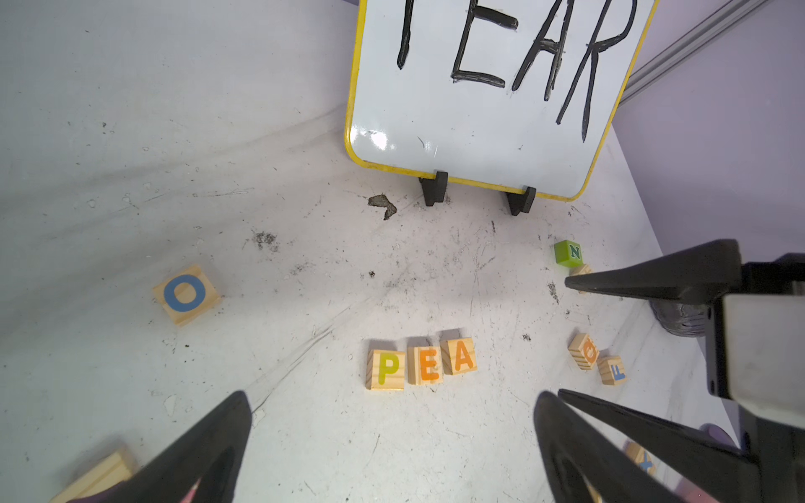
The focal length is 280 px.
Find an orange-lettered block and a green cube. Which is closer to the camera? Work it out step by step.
Orange-lettered block: at (423, 357), depth: about 25.7 cm
Green cube: at (568, 250), depth: about 38.8 cm
Compare the depths: 25.7 < 38.8
Answer: orange-lettered block
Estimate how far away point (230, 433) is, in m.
0.084
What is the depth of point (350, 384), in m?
0.237
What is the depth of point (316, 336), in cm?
23.7
